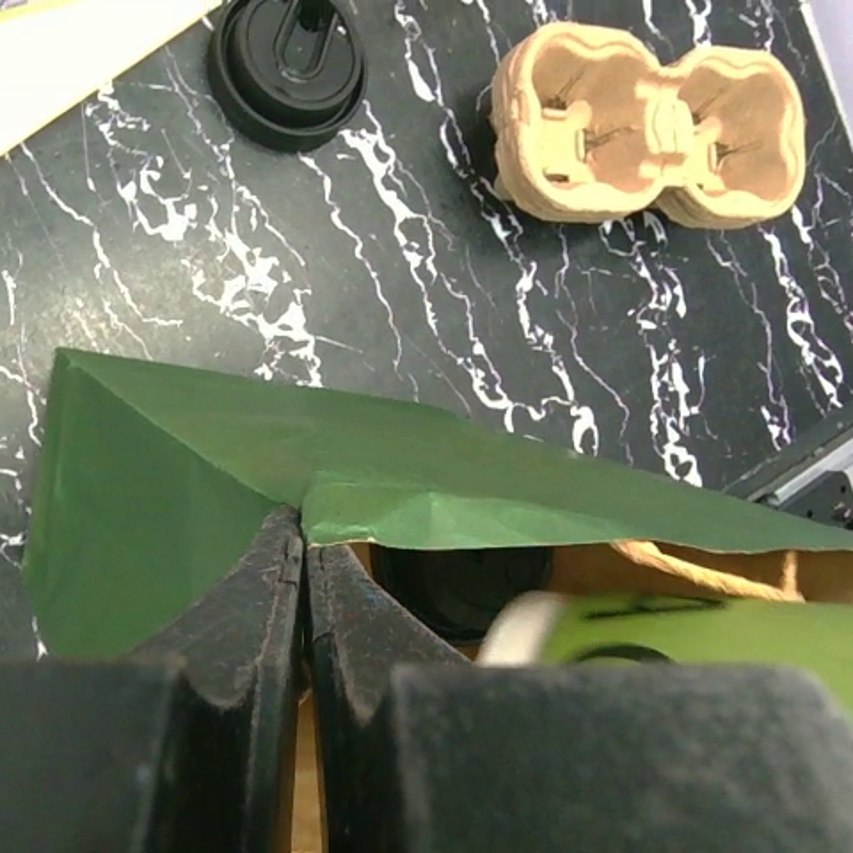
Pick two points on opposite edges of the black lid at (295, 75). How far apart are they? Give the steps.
Actual size ≈ 8.5 cm
Edge pixels: (208, 75), (363, 75)
Apparent size = 363 − 208 = 155 px
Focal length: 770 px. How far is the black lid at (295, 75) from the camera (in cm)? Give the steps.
Depth = focal length × actual size / apparent size = 770 × 8.5 / 155 = 42.2 cm
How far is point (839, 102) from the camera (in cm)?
60.1
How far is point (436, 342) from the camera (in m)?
0.47
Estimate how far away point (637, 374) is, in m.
0.53
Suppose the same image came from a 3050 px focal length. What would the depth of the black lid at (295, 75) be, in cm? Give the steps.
Depth = focal length × actual size / apparent size = 3050 × 8.5 / 155 = 167.3 cm
